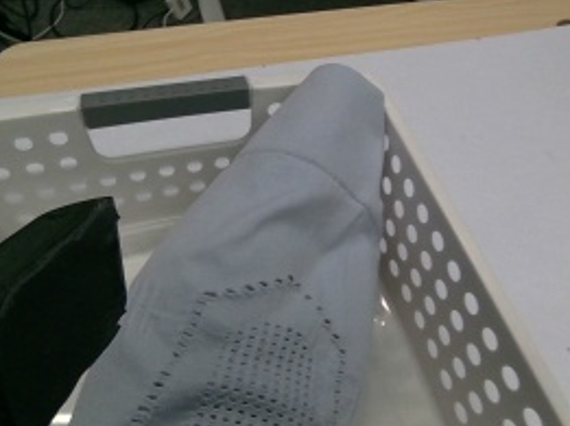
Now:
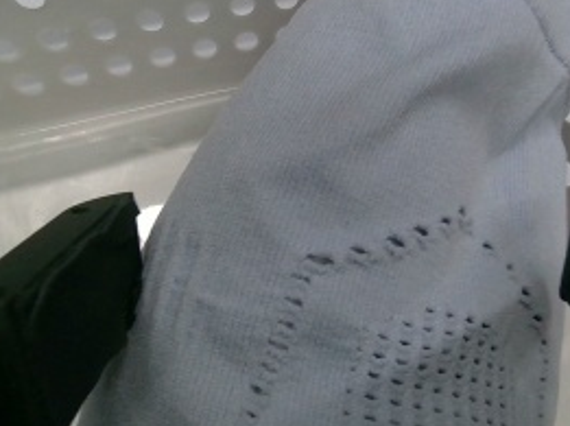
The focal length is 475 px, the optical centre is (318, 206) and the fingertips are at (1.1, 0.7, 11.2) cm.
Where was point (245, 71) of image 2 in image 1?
[188, 206]
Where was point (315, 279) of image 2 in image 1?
[207, 303]
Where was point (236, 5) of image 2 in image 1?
[191, 166]
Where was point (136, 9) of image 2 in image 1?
[129, 169]
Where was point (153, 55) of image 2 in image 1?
[138, 194]
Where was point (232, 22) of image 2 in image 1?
[188, 175]
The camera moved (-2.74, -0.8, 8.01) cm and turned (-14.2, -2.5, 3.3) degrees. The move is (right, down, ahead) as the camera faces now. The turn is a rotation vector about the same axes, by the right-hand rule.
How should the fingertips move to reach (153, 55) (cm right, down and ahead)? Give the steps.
Same point in image 1: (138, 194)
Lens distortion: small, but the shift is too small to rely on once the turn is undone
Depth by eye ≈ 15.8 cm
Right of the camera = (x − centre x) × depth / focal length = (153 − 318) × 15.8 / 475 = -5.5 cm
Down from the camera = (y − centre y) × depth / focal length = (55 − 206) × 15.8 / 475 = -5.0 cm
Offset = (right, down, depth) − fingertips = (-5.5, -5.0, 15.8) − (1.1, 0.7, 11.2) = (-6.6, -5.7, 4.6) cm
Between the fingers? no
